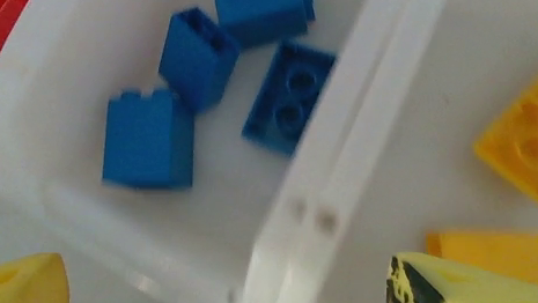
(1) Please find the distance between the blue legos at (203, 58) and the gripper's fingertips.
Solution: 126 mm
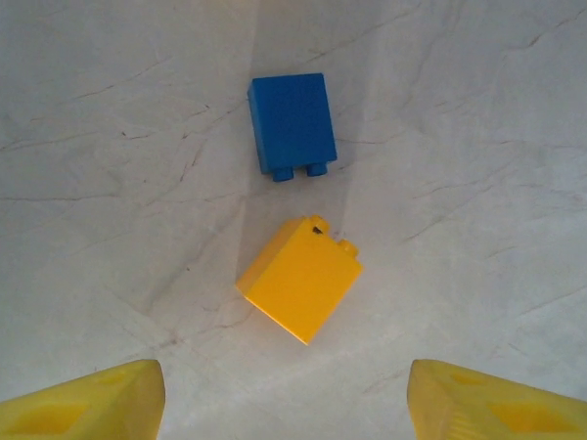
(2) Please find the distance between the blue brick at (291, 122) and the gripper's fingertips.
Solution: 108 mm
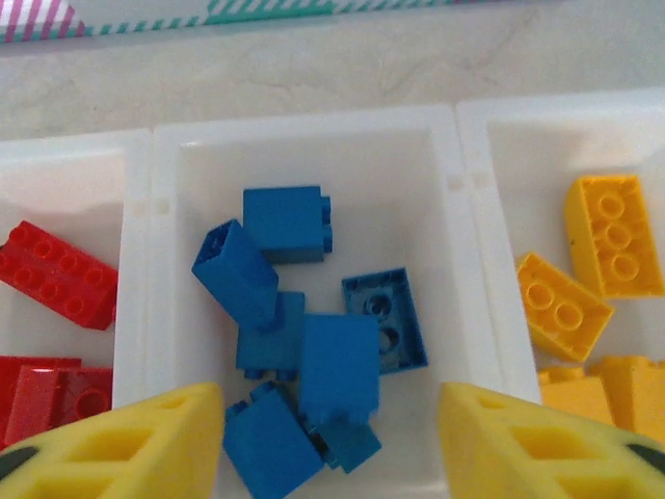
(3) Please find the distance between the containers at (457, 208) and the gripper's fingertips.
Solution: 91 mm
